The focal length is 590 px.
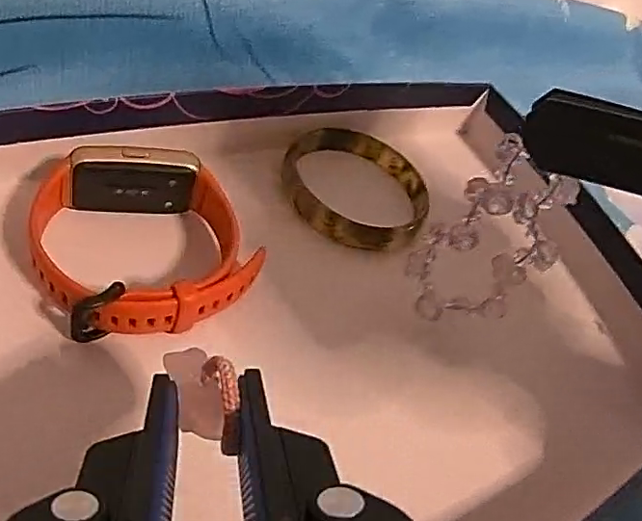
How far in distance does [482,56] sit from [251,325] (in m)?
0.292

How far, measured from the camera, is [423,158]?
0.897ft

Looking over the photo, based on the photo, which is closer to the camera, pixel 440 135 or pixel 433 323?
pixel 433 323

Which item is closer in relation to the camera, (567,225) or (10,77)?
(10,77)

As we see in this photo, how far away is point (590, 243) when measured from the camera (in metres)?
0.254

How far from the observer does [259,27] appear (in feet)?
0.933

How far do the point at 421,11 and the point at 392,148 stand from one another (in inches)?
5.51

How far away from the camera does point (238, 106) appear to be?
218 millimetres

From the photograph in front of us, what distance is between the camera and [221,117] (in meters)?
0.217

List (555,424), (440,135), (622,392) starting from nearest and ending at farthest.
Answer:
(555,424) < (622,392) < (440,135)

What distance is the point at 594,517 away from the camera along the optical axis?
148 mm

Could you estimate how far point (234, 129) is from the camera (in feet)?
0.734

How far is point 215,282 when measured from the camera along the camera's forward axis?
0.169 metres

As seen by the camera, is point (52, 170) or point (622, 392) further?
point (622, 392)

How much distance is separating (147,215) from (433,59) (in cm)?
24.4

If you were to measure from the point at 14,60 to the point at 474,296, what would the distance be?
0.222 meters

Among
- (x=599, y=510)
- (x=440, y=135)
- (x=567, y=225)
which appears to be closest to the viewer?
(x=599, y=510)

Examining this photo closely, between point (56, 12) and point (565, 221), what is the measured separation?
251mm

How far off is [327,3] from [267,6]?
0.039 m

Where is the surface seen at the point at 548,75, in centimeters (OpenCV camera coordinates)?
(18.1, -13.8, 42.0)

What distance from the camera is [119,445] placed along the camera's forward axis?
9.4 centimetres

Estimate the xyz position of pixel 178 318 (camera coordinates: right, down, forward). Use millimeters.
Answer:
(-40, 17, 166)

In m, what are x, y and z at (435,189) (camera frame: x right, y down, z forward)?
(0.052, -0.031, 0.262)
